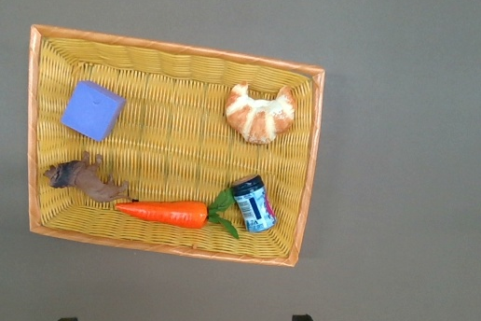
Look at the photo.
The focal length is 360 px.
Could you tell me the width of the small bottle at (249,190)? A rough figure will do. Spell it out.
forty-three millimetres
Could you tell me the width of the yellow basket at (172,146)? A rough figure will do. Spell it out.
three hundred ninety-six millimetres
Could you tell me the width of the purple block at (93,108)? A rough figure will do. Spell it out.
sixty-five millimetres
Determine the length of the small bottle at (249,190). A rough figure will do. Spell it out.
eighty-four millimetres
